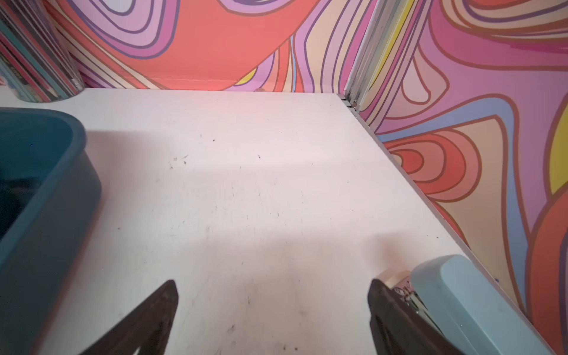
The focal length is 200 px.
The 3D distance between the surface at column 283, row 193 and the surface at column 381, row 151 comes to 7.5 in.
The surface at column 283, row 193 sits 9.5 in from the camera.
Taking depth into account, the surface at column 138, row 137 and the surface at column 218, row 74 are 8.0 in apart.
